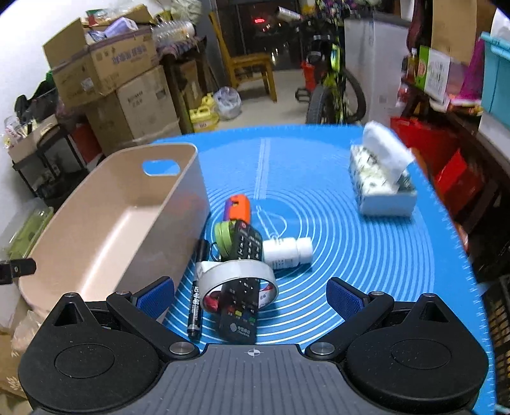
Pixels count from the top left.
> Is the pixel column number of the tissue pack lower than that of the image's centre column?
no
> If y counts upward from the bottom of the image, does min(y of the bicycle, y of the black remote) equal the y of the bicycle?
no
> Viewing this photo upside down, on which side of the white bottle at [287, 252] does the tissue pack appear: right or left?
left
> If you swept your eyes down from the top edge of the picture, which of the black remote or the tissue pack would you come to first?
the tissue pack
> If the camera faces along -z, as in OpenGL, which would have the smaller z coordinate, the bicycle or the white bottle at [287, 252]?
the bicycle
